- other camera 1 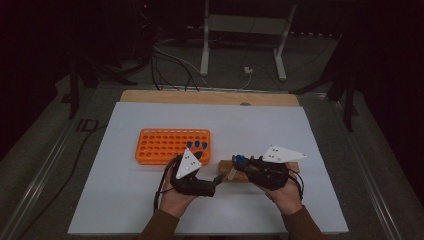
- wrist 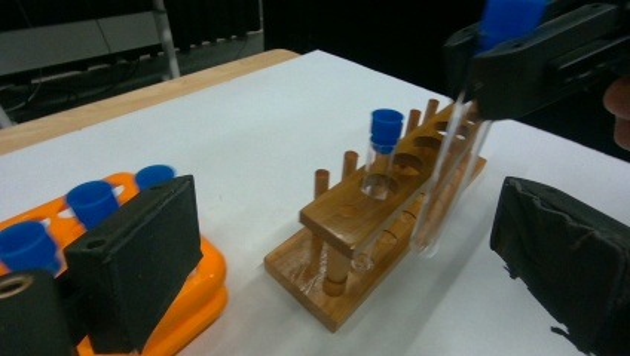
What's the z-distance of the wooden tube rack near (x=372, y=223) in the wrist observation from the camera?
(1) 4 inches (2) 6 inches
(2) 6 inches
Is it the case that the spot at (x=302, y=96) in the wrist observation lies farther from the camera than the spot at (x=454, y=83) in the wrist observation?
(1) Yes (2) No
(1) Yes
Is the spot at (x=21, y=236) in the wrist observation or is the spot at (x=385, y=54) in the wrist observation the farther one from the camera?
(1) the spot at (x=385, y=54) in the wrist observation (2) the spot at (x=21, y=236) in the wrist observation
(1) the spot at (x=385, y=54) in the wrist observation
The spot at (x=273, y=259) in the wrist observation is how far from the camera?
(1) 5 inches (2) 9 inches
(2) 9 inches
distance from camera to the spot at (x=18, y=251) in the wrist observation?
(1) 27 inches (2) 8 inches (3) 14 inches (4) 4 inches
(4) 4 inches
